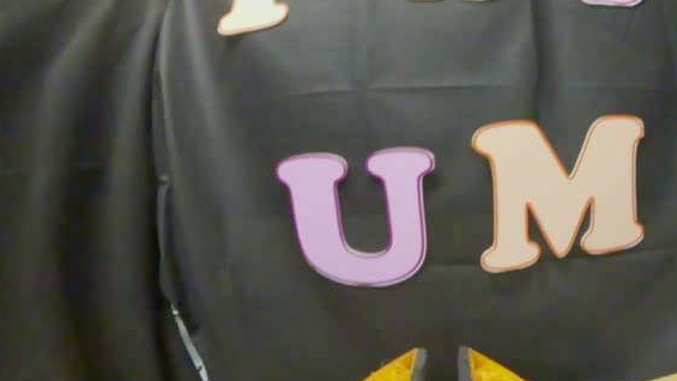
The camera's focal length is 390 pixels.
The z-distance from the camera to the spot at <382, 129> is 76 cm.
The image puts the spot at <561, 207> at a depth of 67 cm.
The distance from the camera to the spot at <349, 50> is 77 cm.
